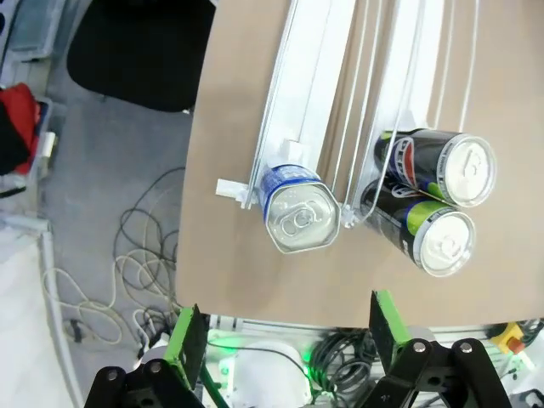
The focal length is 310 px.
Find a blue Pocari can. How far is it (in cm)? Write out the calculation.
Position in the image: (301, 208)
Edges: (263, 214), (334, 198)
Size in pixels = √((334 − 263)² + (214 − 198)²) = 73 px
True size ≈ 4.7 cm
Depth = focal length × true size / size in pixels = 310 × 4.7 / 73 = 20.0 cm
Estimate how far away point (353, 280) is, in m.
0.382
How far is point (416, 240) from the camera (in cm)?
21.6
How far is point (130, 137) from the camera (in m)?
1.146
